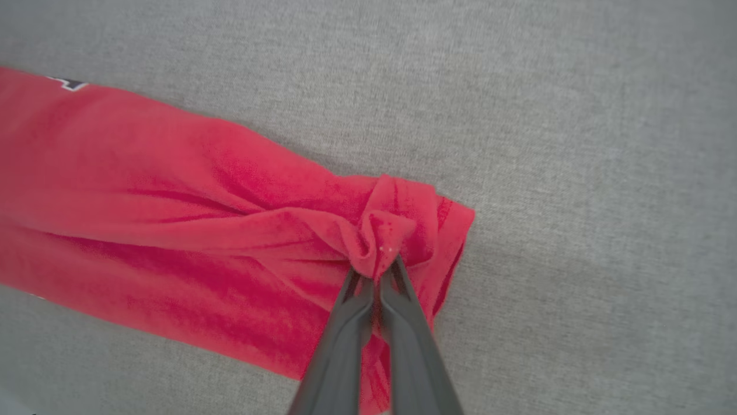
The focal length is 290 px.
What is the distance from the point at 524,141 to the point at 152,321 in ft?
0.67

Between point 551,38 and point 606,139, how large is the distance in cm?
5.9

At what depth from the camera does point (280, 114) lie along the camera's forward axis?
6.07 inches

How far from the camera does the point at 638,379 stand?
12.4 cm

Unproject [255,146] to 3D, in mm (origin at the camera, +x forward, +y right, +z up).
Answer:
(133, -53, 28)

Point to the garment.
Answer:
(171, 196)

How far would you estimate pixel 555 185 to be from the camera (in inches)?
5.33

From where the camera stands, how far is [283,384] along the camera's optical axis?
0.484 feet

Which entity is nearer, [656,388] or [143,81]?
[656,388]

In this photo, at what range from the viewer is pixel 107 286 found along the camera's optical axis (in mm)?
144

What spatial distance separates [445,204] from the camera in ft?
0.43

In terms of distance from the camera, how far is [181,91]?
0.17 meters

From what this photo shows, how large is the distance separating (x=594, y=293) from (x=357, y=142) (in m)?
0.13

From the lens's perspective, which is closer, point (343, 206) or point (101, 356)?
point (343, 206)

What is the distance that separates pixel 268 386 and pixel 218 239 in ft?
0.27

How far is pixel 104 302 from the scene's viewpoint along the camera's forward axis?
0.14 metres

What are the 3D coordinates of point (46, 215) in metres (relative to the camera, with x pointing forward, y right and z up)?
(0.144, -0.169, -0.004)
